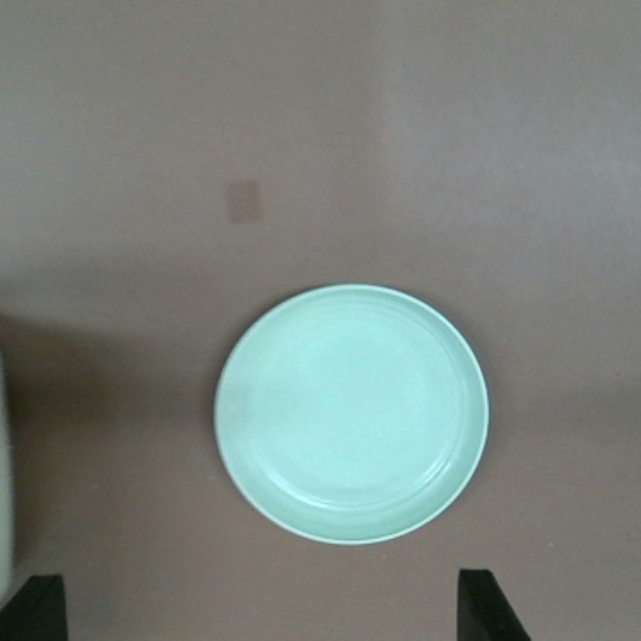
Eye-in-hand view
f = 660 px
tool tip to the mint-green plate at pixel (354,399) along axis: 0.336 m
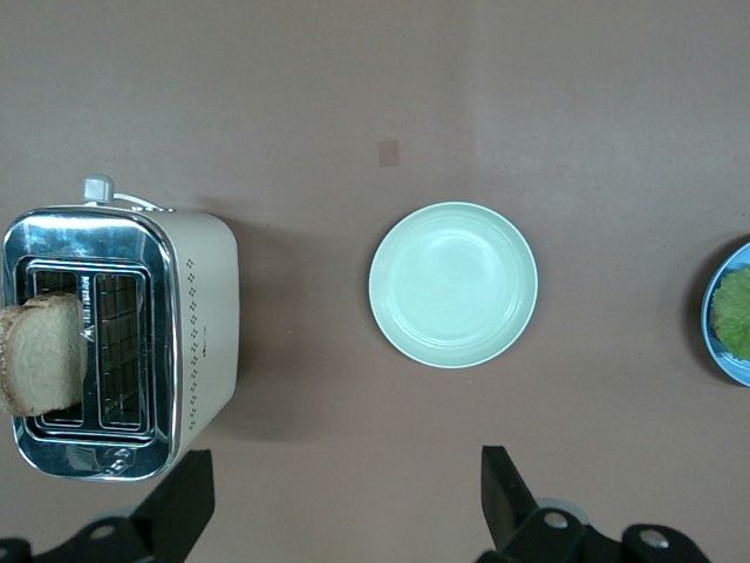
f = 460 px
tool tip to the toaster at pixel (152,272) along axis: 0.223 m
